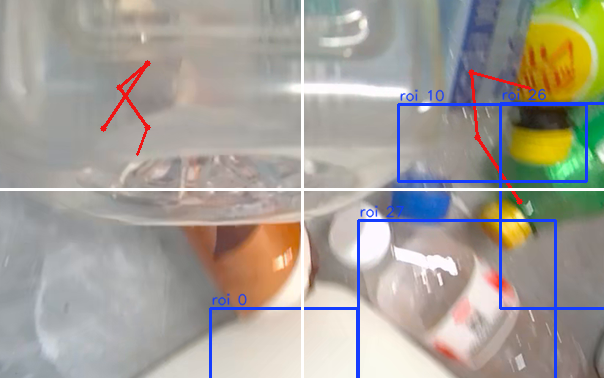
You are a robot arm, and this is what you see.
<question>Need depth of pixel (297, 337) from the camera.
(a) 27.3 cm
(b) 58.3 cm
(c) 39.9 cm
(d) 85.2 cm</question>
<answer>(a) 27.3 cm</answer>
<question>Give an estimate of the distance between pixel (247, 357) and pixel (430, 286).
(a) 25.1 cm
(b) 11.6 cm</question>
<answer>(b) 11.6 cm</answer>
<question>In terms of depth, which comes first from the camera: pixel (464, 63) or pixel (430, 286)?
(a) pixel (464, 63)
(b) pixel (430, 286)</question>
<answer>(a) pixel (464, 63)</answer>
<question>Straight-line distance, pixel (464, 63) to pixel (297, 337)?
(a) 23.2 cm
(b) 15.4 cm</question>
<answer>(b) 15.4 cm</answer>
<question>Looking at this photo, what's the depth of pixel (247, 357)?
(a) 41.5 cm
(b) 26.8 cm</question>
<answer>(b) 26.8 cm</answer>
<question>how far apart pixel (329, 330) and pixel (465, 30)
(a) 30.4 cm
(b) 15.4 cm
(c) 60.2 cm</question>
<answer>(b) 15.4 cm</answer>
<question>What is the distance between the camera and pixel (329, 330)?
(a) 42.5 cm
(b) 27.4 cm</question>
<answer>(b) 27.4 cm</answer>
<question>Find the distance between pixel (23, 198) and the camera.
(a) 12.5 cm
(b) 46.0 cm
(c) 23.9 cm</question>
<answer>(c) 23.9 cm</answer>
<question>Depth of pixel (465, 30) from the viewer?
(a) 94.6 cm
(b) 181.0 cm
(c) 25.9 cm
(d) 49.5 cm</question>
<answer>(c) 25.9 cm</answer>
